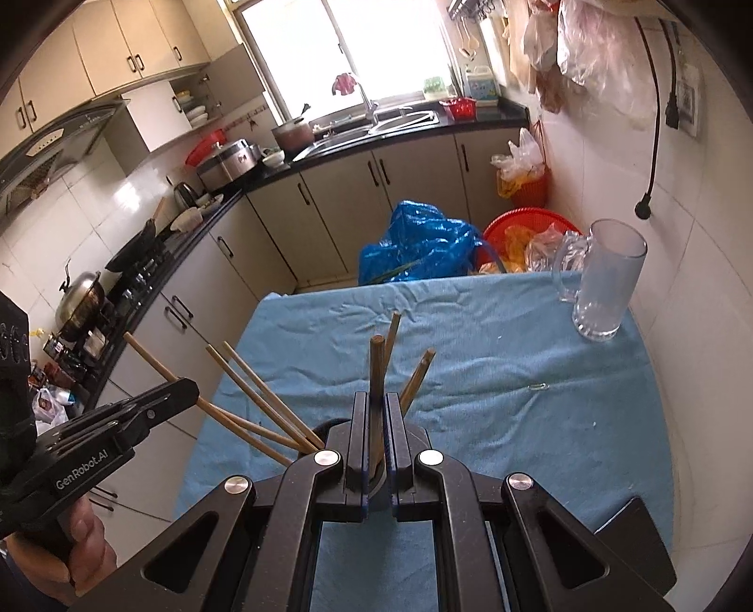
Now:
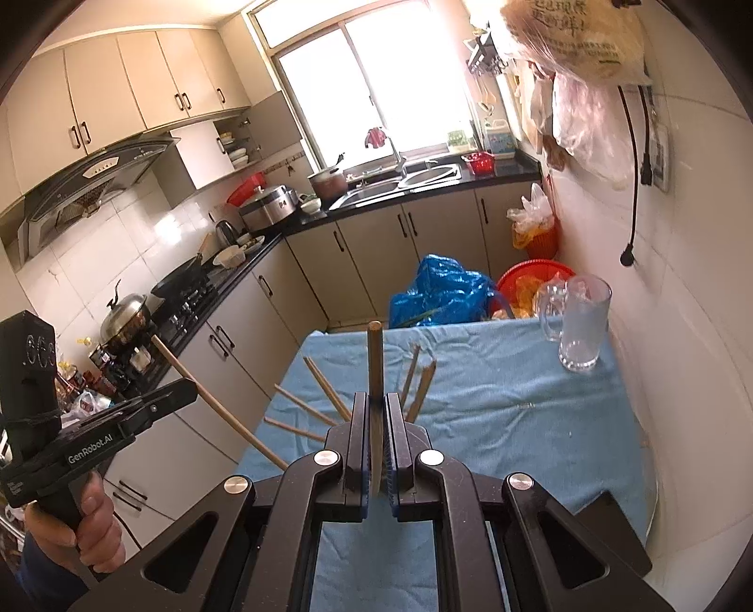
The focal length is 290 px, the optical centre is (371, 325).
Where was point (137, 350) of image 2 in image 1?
[90, 333]
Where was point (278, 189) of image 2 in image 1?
[237, 143]
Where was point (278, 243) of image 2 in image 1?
[239, 200]
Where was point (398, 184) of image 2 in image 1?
[369, 131]
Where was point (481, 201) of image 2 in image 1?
[461, 147]
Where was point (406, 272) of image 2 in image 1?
[378, 222]
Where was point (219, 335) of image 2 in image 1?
[175, 306]
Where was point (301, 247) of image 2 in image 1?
[263, 203]
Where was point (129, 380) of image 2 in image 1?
[85, 368]
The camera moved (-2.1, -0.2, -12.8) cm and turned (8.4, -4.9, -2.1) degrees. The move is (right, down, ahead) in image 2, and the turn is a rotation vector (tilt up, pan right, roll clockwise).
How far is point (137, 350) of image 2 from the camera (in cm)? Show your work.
In image 1: (90, 333)
Lens distortion: too large to triangulate
Depth by eye ≈ 88.8 cm
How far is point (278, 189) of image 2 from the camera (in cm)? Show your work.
In image 1: (237, 143)
Lens distortion: too large to triangulate
Depth by eye ≈ 151.7 cm
